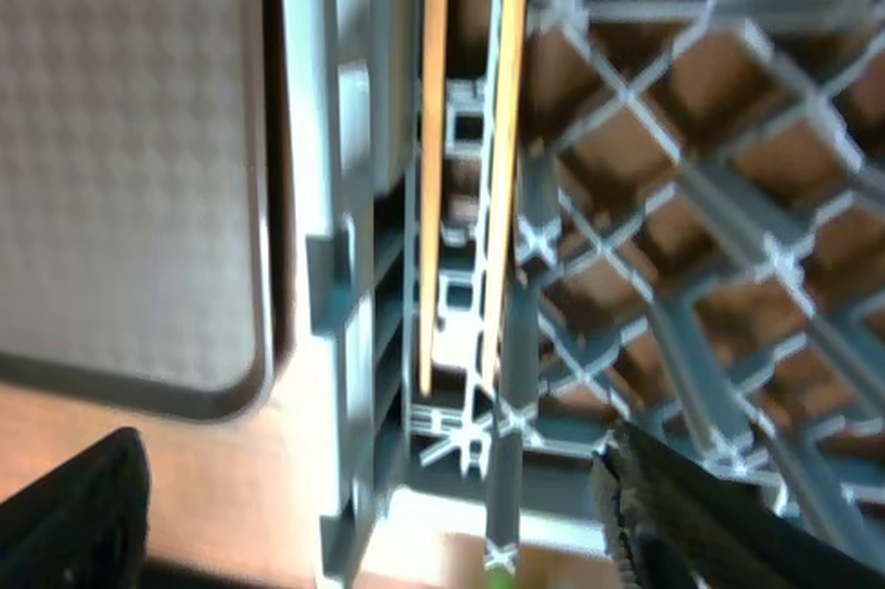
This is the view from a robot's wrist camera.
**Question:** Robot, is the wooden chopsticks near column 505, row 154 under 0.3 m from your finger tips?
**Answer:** Yes

